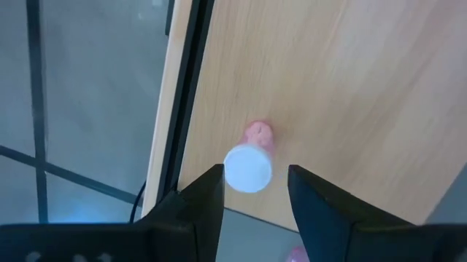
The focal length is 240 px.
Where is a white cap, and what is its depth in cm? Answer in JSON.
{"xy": [246, 161], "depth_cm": 12.0}
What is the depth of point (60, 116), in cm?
125.4
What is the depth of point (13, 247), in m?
0.04
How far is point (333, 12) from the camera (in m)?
0.15
